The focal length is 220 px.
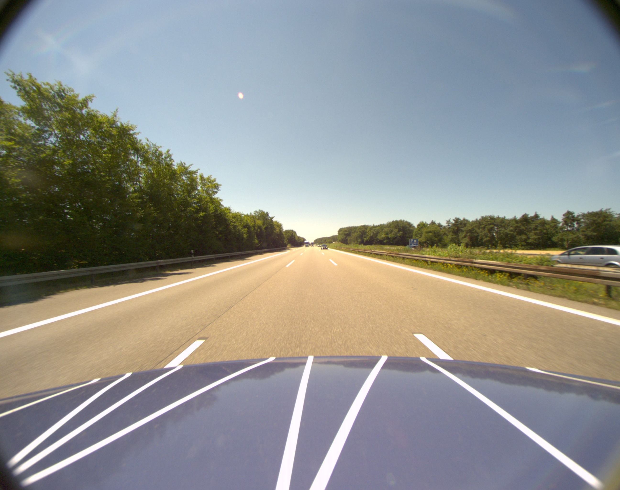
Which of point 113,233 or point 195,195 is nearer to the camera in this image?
point 113,233

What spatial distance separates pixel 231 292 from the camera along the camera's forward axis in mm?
7888

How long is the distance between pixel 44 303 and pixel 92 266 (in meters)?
5.48

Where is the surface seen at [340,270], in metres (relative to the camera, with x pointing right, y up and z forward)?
(1.79, -1.39, 13.04)

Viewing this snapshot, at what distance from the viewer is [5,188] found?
325 inches

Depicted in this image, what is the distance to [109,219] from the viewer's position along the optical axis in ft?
40.7

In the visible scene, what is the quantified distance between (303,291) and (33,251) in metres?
11.3

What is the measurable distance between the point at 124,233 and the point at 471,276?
18.7 metres

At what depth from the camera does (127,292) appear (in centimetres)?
827

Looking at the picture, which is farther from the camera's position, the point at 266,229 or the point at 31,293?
the point at 266,229

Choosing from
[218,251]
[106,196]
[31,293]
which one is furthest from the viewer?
[218,251]

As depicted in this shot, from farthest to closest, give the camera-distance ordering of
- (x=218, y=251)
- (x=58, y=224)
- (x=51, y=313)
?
(x=218, y=251)
(x=58, y=224)
(x=51, y=313)

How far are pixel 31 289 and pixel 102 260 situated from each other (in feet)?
10.2

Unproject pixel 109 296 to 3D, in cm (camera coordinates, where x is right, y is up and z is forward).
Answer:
(-708, -173, 765)

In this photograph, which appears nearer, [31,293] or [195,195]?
[31,293]

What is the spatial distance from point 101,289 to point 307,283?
8.67 m

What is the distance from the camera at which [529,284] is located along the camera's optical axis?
8.16 m

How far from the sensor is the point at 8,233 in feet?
28.4

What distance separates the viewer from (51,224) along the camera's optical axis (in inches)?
360

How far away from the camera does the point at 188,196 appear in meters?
22.6

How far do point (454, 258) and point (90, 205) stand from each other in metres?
18.5

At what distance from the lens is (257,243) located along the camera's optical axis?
44.3m

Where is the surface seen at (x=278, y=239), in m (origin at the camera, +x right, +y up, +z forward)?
(-10.33, 2.54, 67.95)
